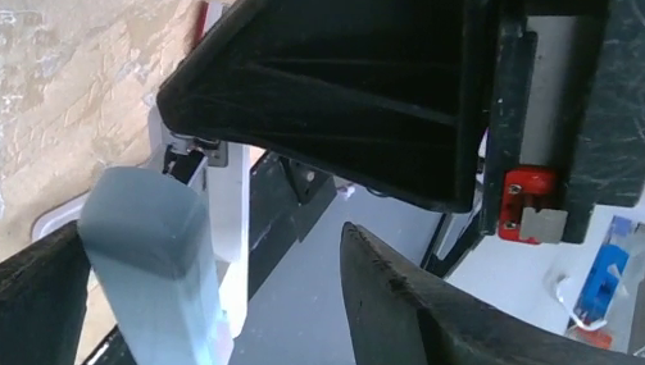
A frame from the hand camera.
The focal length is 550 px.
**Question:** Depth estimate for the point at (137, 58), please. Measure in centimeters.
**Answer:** 30 cm

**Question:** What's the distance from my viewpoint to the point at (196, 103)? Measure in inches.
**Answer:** 5 in

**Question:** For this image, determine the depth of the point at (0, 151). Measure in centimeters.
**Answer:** 25 cm

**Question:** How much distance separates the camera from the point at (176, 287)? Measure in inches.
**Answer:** 5 in

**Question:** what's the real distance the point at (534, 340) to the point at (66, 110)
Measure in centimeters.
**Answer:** 26 cm

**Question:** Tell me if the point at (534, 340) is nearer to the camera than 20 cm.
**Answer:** yes

